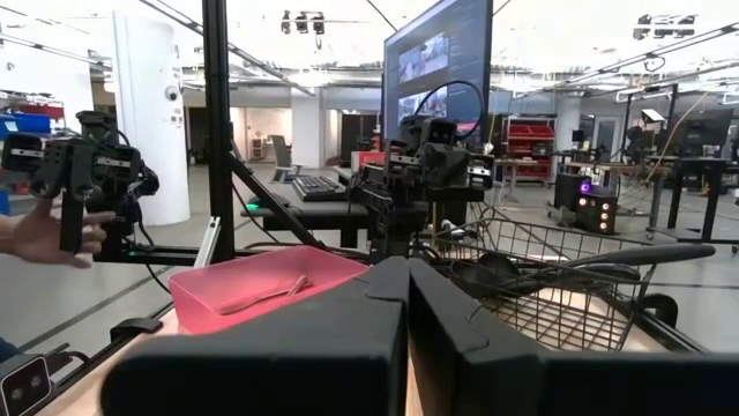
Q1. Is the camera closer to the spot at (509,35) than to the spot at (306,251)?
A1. no

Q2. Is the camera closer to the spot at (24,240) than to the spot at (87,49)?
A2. yes

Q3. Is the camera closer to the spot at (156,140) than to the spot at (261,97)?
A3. yes

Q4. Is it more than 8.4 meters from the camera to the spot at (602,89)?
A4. no

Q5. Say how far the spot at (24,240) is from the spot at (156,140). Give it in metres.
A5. 3.96 meters

